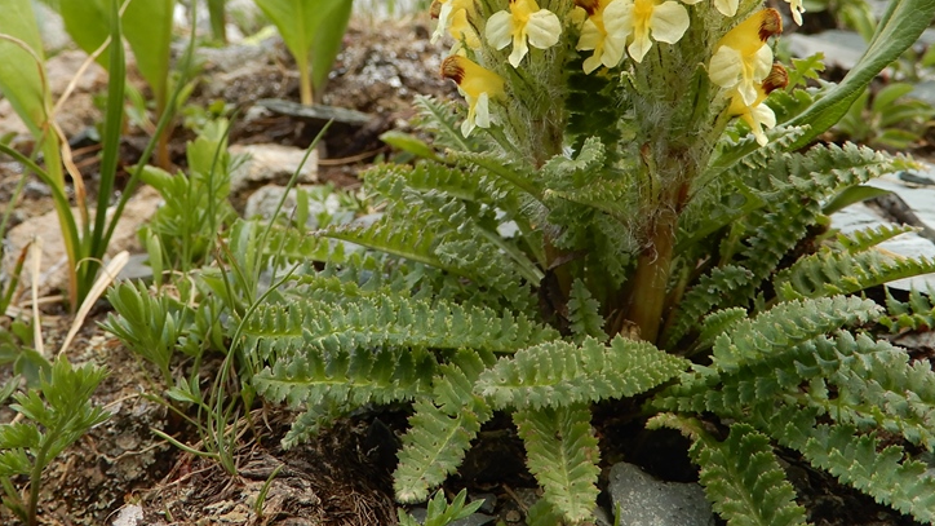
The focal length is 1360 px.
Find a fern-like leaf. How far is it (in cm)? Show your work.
Position in the image: (576, 372)
Edges: (479, 384), (683, 362)
Size in the image = √((683 - 479)² + (384 - 362)²) = 205 px
True size ≈ 3.7 cm
Depth = focal length × true size / size in the image = 1360 × 3.7 / 205 = 24.5 cm
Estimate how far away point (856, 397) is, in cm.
25.2
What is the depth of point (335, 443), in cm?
28.0
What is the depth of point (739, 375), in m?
0.257
